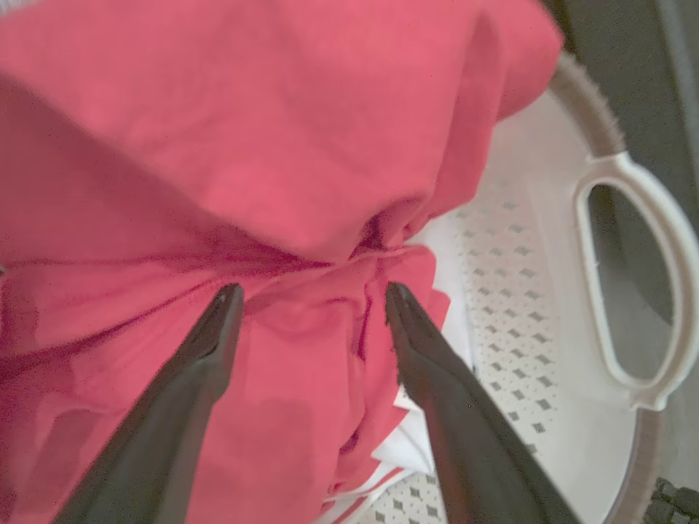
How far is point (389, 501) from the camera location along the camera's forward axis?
8.26 inches

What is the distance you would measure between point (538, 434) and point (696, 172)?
0.21 m

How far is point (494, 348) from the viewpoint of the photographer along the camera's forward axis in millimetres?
233

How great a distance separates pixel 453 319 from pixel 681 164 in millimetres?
196

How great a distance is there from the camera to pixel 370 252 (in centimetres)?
17.6

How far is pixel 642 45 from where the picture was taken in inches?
9.62

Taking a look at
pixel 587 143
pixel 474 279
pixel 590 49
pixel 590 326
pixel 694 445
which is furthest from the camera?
pixel 694 445

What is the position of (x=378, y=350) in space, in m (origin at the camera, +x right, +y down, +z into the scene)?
(0.014, 0.045, 0.183)

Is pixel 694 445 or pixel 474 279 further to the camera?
pixel 694 445

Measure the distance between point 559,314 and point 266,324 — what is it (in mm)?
152

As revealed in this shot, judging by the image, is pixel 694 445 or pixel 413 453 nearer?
pixel 413 453

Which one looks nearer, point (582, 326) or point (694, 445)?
point (582, 326)

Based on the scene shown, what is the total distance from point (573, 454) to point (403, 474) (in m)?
0.09

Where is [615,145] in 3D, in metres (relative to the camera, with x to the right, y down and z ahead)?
(0.105, -0.046, 0.143)

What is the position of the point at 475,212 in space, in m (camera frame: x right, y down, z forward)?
(0.072, -0.029, 0.209)

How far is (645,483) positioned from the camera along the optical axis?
166 millimetres

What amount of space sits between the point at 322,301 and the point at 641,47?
283 millimetres

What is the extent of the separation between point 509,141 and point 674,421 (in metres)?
0.56

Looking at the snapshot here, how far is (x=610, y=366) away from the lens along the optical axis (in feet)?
0.59

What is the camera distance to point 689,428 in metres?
0.51

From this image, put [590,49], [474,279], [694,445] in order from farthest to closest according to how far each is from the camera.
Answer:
[694,445] > [590,49] > [474,279]

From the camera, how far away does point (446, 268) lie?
23.7 centimetres

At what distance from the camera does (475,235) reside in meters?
0.22
